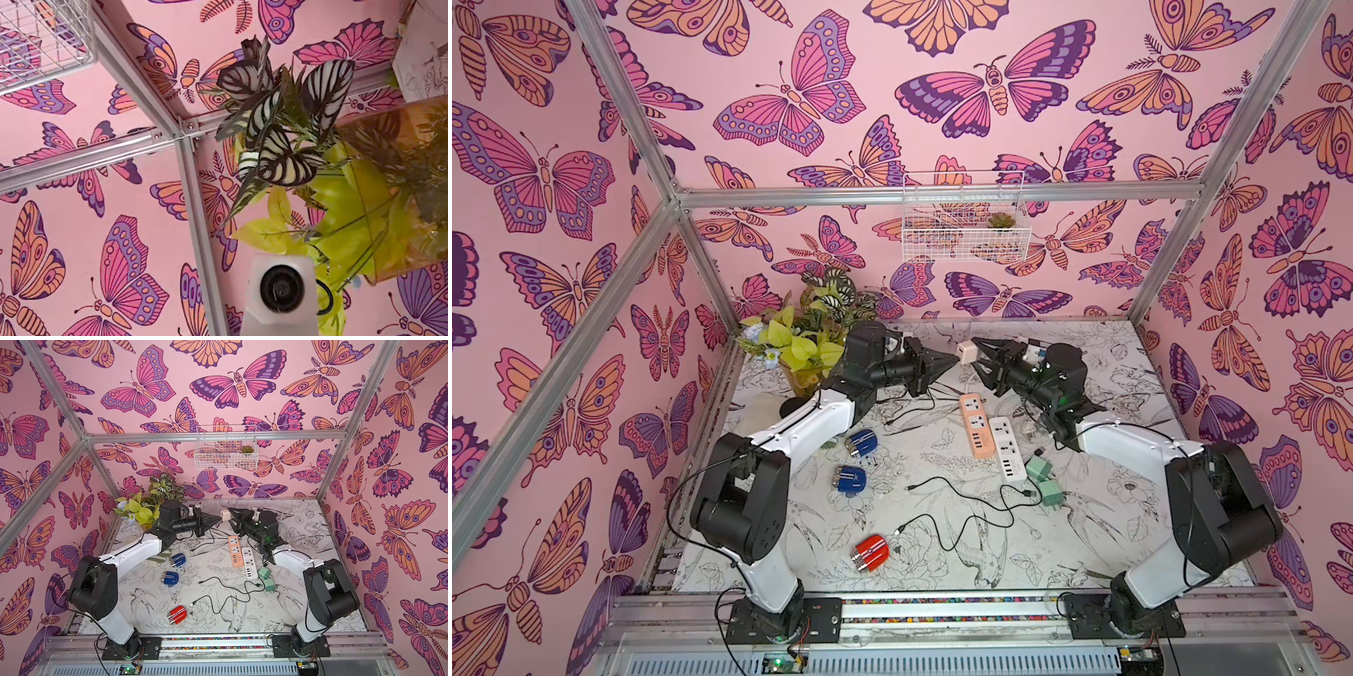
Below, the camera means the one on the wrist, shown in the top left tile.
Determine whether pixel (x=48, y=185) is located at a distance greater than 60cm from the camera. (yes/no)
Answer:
yes
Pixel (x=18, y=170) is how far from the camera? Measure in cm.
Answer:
about 87.2cm
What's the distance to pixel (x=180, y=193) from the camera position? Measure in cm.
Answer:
about 83.2cm
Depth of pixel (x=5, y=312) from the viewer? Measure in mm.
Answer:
about 846mm
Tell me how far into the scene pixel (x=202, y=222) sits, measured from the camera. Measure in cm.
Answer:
about 78.3cm
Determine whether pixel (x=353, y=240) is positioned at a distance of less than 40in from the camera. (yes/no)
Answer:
yes
